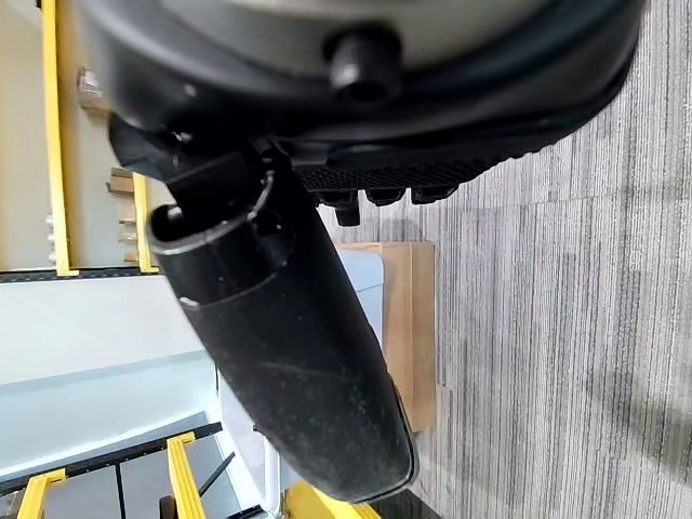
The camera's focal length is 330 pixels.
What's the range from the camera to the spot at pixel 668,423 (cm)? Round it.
48
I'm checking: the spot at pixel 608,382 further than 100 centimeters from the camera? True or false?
false
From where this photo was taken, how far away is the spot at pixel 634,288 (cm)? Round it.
52
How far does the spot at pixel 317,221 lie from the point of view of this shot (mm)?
65
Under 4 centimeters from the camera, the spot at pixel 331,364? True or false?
false
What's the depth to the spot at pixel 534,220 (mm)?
631
